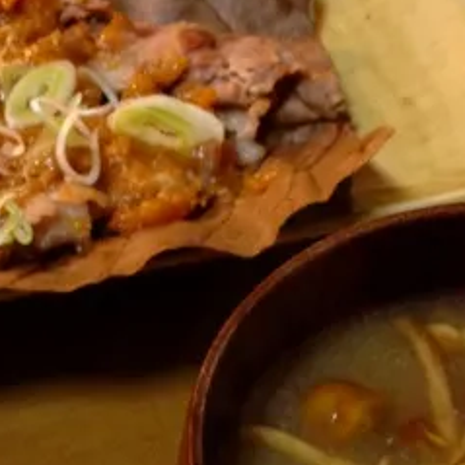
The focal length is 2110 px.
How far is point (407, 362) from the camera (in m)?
0.40
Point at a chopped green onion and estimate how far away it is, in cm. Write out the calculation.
Pixel: (166, 123)
Opposite edges: (109, 115), (224, 131)
Apparent size = √((224 - 109)² + (131 - 115)²) = 116 px
Actual size ≈ 2.7 cm
Depth = focal length · actual size / apparent size = 2110 · 2.7 / 116 = 49.1 cm
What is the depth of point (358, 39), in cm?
53.0
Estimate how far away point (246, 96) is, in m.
0.50
